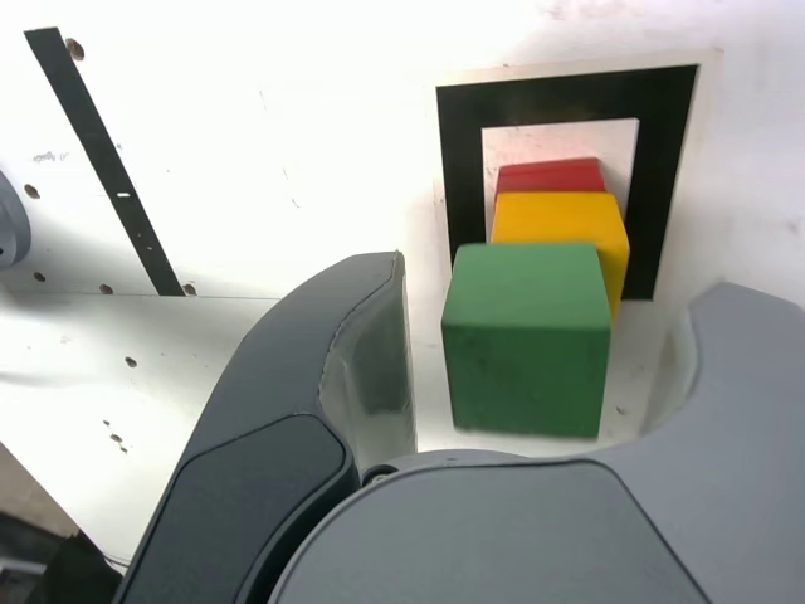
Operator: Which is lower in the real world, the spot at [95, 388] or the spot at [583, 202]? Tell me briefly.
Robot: It's the spot at [95, 388].
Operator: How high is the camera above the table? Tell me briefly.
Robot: It's 0.213 metres up.
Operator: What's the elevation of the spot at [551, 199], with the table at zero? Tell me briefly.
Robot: Its height is 0.043 metres.
